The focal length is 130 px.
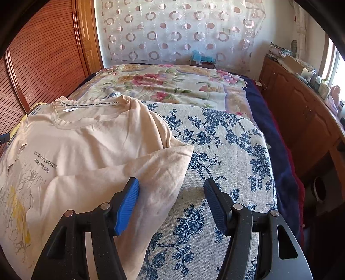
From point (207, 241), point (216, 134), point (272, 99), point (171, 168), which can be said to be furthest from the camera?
point (272, 99)

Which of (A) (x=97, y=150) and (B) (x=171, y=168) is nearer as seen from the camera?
(B) (x=171, y=168)

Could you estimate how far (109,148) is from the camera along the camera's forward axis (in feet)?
0.519

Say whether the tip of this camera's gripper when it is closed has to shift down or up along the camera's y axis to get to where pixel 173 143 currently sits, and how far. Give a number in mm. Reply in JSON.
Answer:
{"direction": "up", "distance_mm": 41}

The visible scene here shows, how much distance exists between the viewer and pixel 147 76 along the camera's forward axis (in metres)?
0.927

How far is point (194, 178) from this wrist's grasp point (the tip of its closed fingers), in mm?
24

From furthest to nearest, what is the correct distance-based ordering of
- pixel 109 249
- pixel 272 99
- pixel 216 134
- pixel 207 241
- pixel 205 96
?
pixel 272 99 > pixel 205 96 > pixel 216 134 > pixel 207 241 > pixel 109 249

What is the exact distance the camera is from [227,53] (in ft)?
4.380

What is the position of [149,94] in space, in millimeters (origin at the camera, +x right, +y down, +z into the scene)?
(-135, -309, 742)

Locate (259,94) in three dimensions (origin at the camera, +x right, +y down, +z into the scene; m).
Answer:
(0.682, -0.416, 0.841)

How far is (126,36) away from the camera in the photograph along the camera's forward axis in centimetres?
133.1

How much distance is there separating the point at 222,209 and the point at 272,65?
1887 mm

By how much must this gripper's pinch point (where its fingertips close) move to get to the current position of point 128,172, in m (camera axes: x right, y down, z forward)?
(-0.046, -0.011, 0.003)

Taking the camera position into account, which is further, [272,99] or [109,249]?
[272,99]

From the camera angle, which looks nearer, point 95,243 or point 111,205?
point 95,243

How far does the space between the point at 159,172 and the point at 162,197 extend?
2.4cm

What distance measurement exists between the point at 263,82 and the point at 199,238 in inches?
79.63

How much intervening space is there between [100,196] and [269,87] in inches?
74.36

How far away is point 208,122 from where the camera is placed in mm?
201

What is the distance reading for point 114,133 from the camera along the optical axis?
0.576ft

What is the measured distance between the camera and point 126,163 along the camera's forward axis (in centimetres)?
14.4

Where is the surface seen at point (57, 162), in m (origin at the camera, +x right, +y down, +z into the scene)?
(-0.164, 0.022, 0.141)

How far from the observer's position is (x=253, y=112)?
67.5cm

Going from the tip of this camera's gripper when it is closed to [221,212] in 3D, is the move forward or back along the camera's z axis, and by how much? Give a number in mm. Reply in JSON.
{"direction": "back", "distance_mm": 57}

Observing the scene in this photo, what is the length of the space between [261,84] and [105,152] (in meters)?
2.023

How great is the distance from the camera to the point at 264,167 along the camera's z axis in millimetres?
147

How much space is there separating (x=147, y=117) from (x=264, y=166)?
7.01 inches
